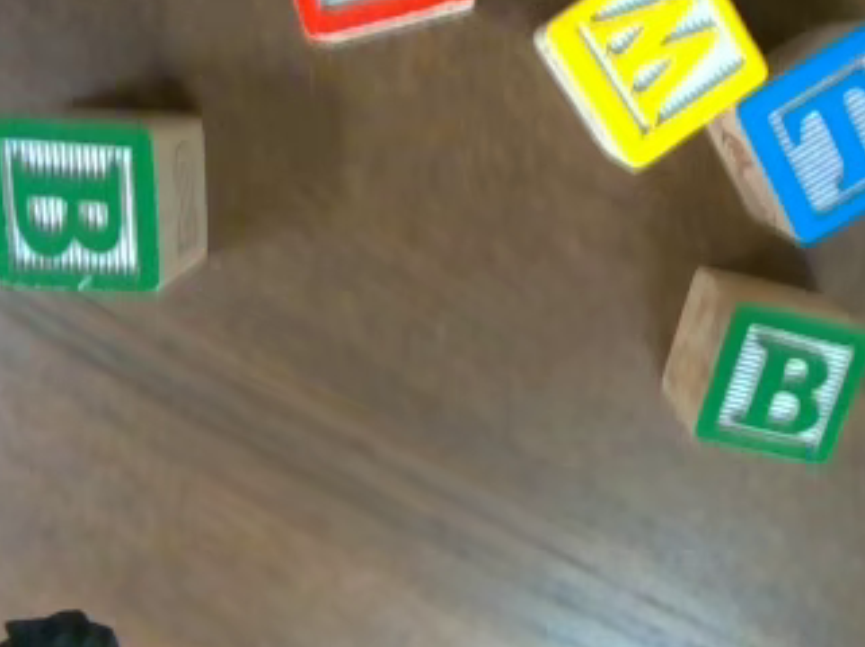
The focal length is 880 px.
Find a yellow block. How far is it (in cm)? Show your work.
Location: (650, 52)
Edge pixels: (578, 106), (729, 2)
Size in pixels = sqrt((729 - 578)**2 + (106 - 2)**2) = 183 px
True size ~ 3.2 cm
Depth = focal length * true size / size in pixels = 880 * 3.2 / 183 = 15.4 cm
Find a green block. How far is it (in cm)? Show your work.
Location: (95, 179)
Edge pixels: (92, 117), (92, 289)
Size in pixels = 289 - 117 = 172 px
True size ~ 3.0 cm
Depth = focal length * true size / size in pixels = 880 * 3.0 / 172 = 15.3 cm
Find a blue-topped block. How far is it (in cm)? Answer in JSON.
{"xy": [825, 144], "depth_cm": 16.0}
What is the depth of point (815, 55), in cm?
15.5
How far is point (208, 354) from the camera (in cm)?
19.5
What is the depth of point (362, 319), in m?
0.195
